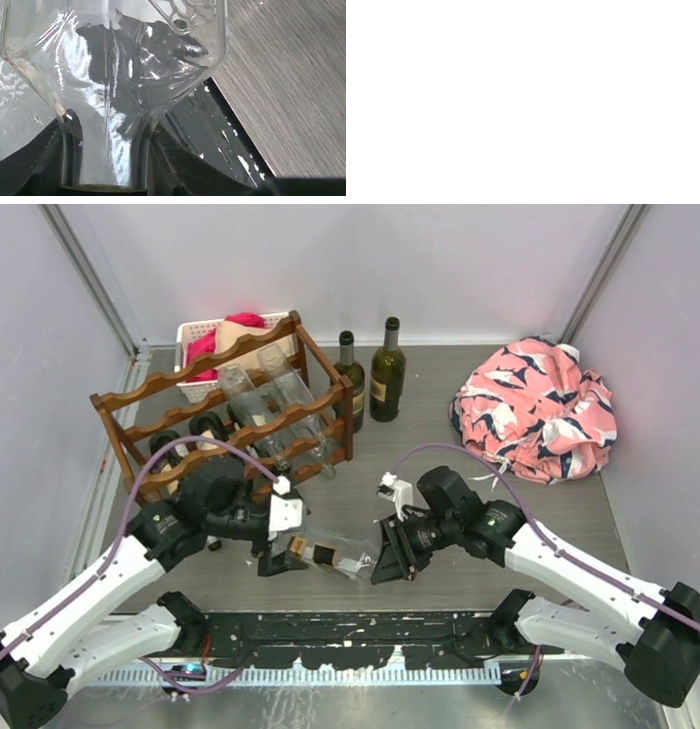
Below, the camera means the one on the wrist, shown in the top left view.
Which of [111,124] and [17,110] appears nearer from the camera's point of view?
[111,124]

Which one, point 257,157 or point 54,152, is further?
point 257,157

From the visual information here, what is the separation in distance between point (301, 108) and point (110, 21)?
158mm

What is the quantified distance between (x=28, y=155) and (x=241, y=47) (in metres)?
0.174

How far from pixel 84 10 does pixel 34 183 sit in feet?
0.178

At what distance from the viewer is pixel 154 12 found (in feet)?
0.359

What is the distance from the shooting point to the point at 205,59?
120mm

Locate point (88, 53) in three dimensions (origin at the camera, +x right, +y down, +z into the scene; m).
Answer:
(-0.026, -0.014, 0.106)

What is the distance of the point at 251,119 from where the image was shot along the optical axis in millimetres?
249

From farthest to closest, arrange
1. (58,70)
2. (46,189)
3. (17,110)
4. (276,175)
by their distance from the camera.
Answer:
(17,110) → (276,175) → (58,70) → (46,189)

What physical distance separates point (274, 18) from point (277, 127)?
6.9cm

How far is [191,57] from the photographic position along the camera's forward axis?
11.7 centimetres

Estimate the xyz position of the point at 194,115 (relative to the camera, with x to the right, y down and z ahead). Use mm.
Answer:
(15, 13, 274)

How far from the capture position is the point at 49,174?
0.090 metres

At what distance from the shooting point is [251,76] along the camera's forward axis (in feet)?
0.787

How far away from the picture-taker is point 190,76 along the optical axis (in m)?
0.119

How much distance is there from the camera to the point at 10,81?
0.418 metres

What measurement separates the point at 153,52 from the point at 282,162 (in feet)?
0.539

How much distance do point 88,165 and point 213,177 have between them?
0.041m

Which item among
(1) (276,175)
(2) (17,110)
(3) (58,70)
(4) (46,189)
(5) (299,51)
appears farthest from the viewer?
(2) (17,110)

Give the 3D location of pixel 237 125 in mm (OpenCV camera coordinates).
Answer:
(44, 19, 256)

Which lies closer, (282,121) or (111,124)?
(111,124)

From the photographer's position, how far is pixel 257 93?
241 millimetres
